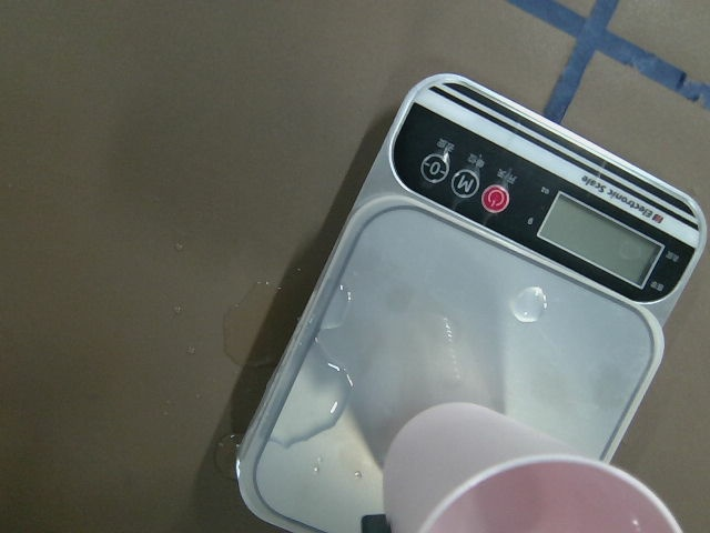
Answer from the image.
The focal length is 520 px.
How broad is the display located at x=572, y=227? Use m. 0.020 m.
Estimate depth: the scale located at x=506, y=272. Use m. 0.210 m.
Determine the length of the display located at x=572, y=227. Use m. 0.053 m.
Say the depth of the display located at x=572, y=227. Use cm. 22.3 cm.
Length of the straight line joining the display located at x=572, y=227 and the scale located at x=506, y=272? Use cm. 4.0 cm.
